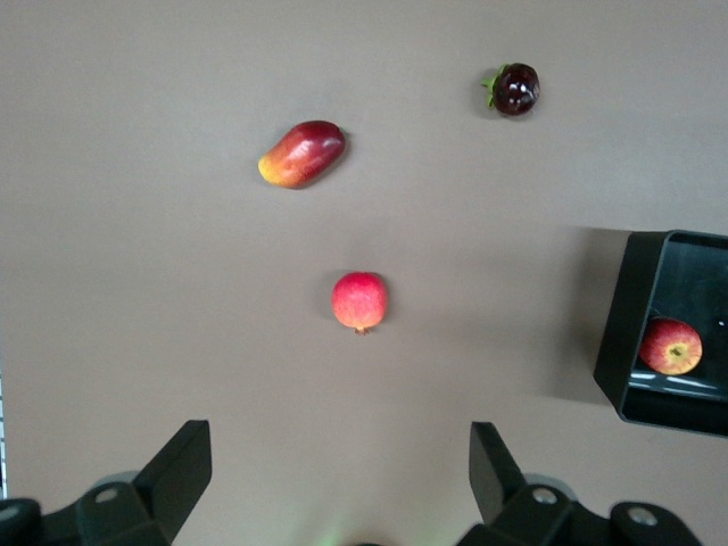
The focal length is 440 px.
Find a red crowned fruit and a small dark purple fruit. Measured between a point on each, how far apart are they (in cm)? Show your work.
Red crowned fruit: pixel (358, 302), depth ≈ 58.3 cm
Small dark purple fruit: pixel (515, 88), depth ≈ 53.1 cm
Offset in the image plane ≈ 32.4 cm
Depth offset = 58.3 − 53.1 = 5.2 cm
Distance = √(offset in the image plane² + depth offset²) = √(32.4² + 5.2²) = 32.8 cm
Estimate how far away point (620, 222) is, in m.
0.60
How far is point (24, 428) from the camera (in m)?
0.75
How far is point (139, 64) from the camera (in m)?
0.62
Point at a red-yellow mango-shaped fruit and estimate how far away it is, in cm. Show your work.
Pixel: (302, 152)
Edge pixels: (272, 184), (335, 124)
Apparent size = √((335 − 272)² + (184 − 124)²) = 87 px
Real size ≈ 11.5 cm
Depth = focal length × real size / apparent size = 440 × 11.5 / 87 = 58.2 cm
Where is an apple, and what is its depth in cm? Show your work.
Pixel: (669, 345)
Edge pixels: (663, 374), (681, 321)
Apparent size = √((681 − 663)² + (374 − 321)²) = 56 px
Real size ≈ 7.2 cm
Depth = focal length × real size / apparent size = 440 × 7.2 / 56 = 56.6 cm
